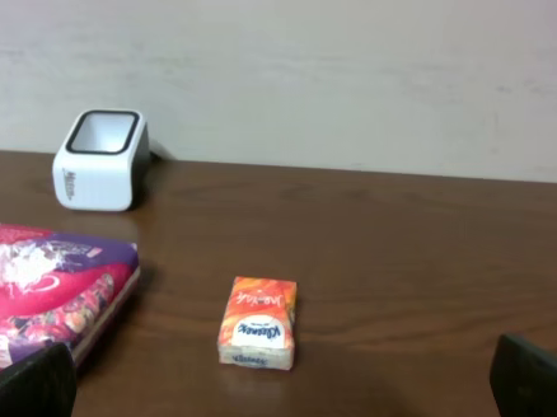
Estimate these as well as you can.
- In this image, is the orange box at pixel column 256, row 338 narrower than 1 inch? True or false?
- False.
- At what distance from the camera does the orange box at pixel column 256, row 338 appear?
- Approximately 28.6 centimetres.
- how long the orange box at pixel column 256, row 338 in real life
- Approximately 7.0 centimetres.
